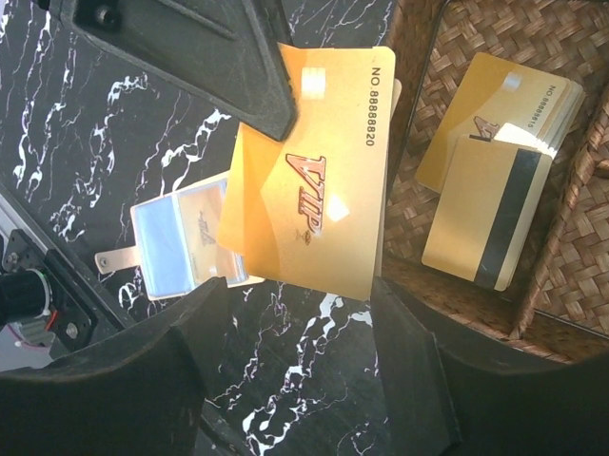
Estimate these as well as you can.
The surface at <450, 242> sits 0.265 m from the camera.
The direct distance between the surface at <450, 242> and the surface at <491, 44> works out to 0.132 m.
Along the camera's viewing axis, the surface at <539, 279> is 0.198 m out.
